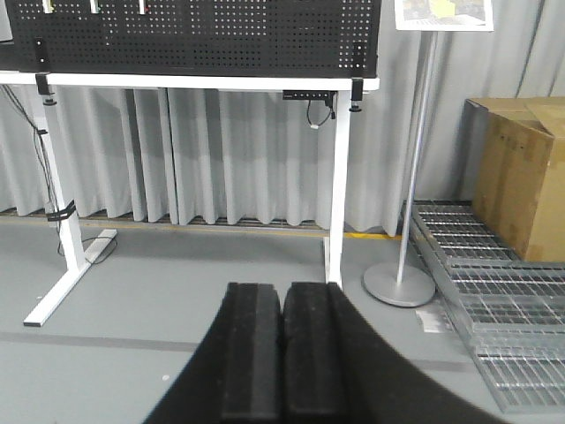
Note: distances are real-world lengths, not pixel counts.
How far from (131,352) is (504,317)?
3.938ft

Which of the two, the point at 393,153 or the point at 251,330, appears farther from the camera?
the point at 393,153

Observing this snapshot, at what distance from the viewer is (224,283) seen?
5.700 feet

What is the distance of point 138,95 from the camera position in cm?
195.4

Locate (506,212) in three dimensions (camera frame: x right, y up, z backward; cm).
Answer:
(84.0, -5.9, -164.8)

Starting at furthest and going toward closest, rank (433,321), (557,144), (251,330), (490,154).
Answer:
(490,154) → (433,321) → (557,144) → (251,330)

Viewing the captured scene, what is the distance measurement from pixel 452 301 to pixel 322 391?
1614 millimetres

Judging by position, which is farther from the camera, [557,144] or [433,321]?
[433,321]

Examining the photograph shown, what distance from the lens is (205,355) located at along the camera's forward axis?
8.7 cm

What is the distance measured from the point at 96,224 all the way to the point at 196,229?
510 mm

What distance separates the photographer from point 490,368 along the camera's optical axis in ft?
4.353

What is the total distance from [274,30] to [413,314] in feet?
3.591

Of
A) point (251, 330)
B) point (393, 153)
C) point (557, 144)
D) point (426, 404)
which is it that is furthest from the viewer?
point (393, 153)

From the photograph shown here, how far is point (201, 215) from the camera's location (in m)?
2.234

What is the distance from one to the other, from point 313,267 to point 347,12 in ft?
3.535

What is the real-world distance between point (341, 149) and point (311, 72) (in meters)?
0.364

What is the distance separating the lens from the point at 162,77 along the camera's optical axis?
1221 millimetres

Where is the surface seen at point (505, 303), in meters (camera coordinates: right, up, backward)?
(0.741, -0.354, -1.461)

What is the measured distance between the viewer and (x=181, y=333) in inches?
58.43

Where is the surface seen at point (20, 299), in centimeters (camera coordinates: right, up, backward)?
(-98.0, -38.5, -165.6)

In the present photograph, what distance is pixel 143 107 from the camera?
1.976 meters

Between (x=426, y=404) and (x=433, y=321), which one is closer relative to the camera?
(x=426, y=404)

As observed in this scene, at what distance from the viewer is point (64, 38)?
1211 millimetres
